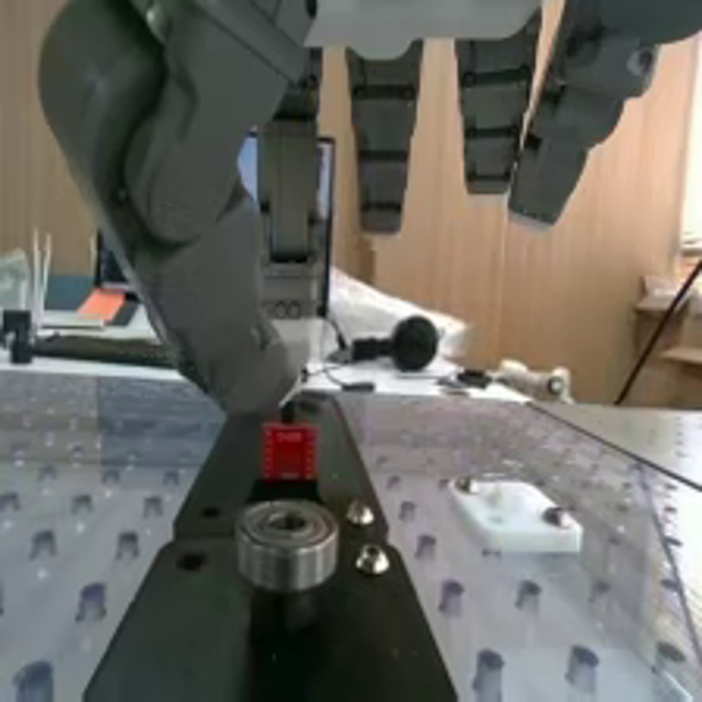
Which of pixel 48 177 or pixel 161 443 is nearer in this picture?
pixel 161 443

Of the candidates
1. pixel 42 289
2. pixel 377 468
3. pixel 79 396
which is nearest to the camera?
pixel 377 468

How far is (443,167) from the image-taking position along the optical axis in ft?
8.665

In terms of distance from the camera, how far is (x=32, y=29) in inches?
96.22

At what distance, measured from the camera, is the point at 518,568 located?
14.2 centimetres

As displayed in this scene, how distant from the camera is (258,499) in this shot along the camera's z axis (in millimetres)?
149

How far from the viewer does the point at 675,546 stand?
165 millimetres

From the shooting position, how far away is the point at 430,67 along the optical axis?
2.596 m

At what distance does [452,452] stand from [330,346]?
0.927m

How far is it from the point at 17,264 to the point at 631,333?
3322 mm

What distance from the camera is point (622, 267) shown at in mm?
2888

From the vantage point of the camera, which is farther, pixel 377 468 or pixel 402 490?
pixel 377 468

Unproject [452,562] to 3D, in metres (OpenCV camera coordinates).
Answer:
(0.032, 0.053, 0.142)

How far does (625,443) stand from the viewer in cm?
30.6

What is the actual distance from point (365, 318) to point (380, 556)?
0.970m

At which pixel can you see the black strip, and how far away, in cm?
(374,628), 9.9 cm

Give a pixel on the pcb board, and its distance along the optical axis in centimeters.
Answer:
[293, 449], 15.2 centimeters

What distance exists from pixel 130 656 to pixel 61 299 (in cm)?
269.2

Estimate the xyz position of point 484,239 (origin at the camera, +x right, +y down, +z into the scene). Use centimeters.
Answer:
(81.2, -52.3, 271.0)
